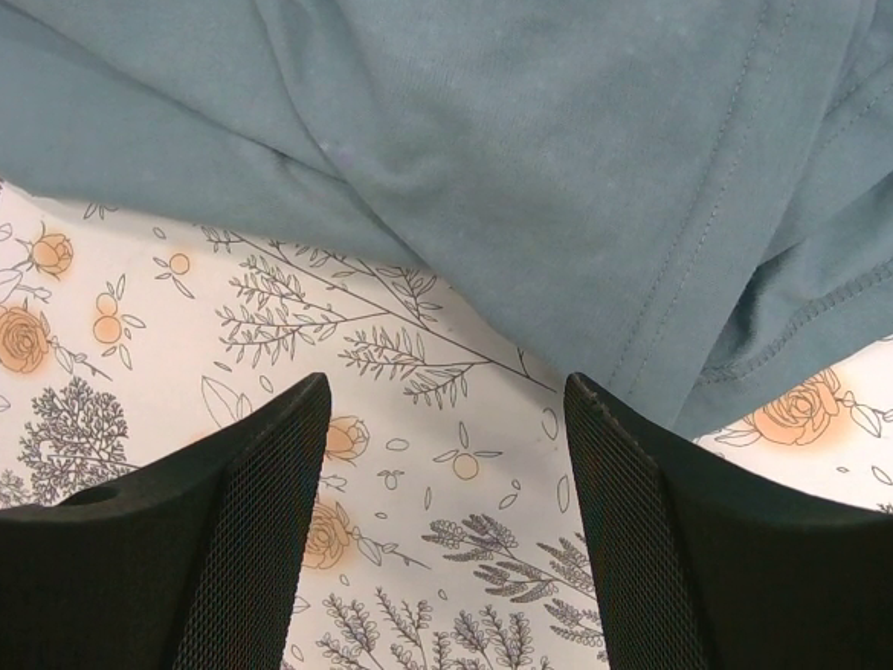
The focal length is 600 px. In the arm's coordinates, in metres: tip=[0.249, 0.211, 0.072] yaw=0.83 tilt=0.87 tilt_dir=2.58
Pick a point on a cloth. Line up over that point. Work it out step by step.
Cloth: pixel (655, 147)
Going straight down, the gripper lands at: (482, 362)
Gap right in the picture ≈ 0.052 m
Gap up in the picture ≈ 0.063 m
Picture right, in the arm's axes = (cos(yaw), sin(yaw)) = (cos(0.83), sin(0.83)) = (0.675, 0.738)
Picture up, in the arm's axes = (-sin(yaw), cos(yaw)) = (-0.738, 0.675)
Move = gap right * picture right + gap up * picture up = 0.052 * (0.675, 0.738) + 0.063 * (-0.738, 0.675) = (-0.011, 0.081) m
New position = tip + move = (0.249, 0.211) + (-0.011, 0.081) = (0.238, 0.292) m
Distance to move = sqrt((-0.011)^2 + 0.081^2) = 0.082 m
Already lined up (within 0.02 m)? 0.082 >= 0.02, so no
